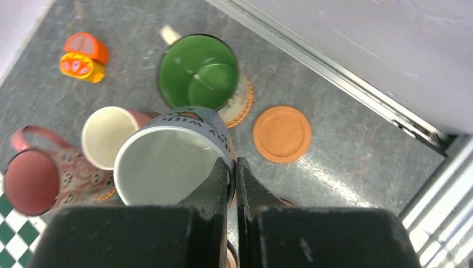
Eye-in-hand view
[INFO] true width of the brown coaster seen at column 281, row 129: 90 mm.
